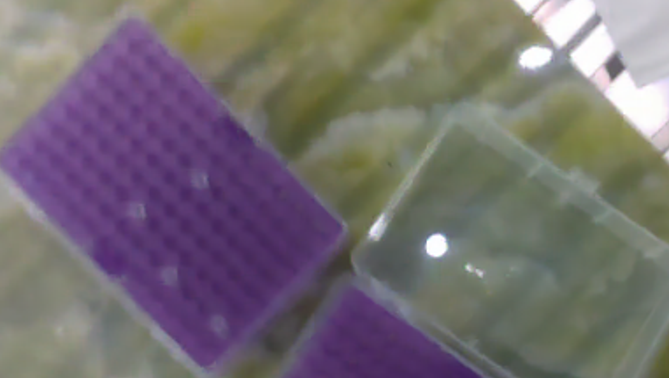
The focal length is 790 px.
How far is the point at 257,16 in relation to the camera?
37.2 centimetres

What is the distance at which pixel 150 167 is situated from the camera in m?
0.33

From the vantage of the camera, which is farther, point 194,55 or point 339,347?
point 194,55

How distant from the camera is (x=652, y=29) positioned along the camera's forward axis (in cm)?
35.8

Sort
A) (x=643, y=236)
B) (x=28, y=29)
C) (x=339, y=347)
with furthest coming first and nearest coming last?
(x=28, y=29) → (x=643, y=236) → (x=339, y=347)

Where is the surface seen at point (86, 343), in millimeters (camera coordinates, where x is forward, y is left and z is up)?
(371, 112, -71)

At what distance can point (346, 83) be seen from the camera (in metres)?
0.37

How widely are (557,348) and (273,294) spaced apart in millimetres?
134

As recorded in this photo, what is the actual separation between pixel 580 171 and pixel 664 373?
100 millimetres

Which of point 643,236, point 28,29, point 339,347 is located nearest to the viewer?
point 339,347

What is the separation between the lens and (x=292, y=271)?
32.2cm

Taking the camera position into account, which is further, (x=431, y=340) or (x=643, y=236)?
(x=643, y=236)

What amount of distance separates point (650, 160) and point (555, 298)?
0.08 metres

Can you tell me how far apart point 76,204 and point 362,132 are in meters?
0.13

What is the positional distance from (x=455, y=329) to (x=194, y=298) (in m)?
0.12

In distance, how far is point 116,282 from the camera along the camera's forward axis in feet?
1.06

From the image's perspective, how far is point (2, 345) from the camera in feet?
1.23

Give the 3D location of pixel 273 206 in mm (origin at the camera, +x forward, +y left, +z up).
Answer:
(322, 25, -7)

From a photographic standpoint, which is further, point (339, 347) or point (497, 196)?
point (497, 196)

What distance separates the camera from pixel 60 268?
37.4 centimetres

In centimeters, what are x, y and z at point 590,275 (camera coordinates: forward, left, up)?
(35.3, -11.7, -3.9)

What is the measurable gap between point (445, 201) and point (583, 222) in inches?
2.53

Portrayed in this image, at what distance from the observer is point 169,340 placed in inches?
12.74
